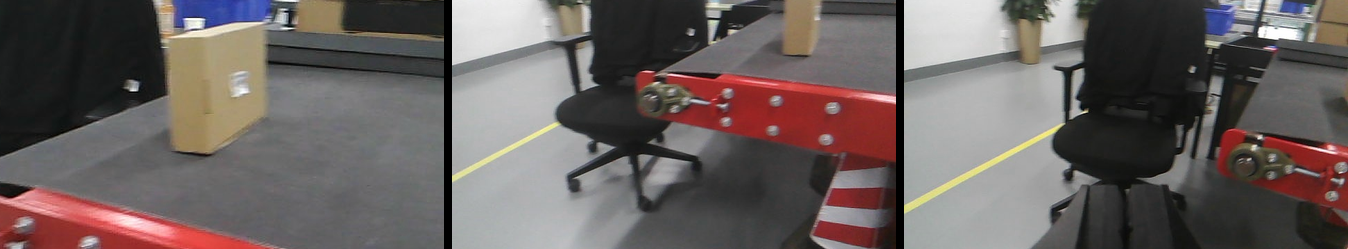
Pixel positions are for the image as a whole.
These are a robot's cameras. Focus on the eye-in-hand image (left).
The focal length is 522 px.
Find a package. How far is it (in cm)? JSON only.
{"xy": [217, 88], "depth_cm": 68.3}
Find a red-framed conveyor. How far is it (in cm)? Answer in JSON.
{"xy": [376, 179], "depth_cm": 61.5}
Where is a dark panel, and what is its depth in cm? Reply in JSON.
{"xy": [399, 17], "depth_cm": 124.6}
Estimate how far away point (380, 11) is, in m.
1.261
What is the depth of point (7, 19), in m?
1.105
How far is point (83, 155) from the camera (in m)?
0.677
